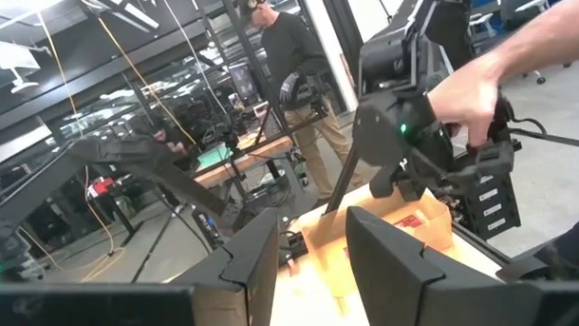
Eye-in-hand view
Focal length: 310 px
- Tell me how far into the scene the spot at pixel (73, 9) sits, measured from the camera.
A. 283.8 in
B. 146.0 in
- B
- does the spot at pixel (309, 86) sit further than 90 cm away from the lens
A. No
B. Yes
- B
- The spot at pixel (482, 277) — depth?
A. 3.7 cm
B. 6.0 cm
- B
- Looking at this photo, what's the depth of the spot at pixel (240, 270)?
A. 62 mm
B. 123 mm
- A
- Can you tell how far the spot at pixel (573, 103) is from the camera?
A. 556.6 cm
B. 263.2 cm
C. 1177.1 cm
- B
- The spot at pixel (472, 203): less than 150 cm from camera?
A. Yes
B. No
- A
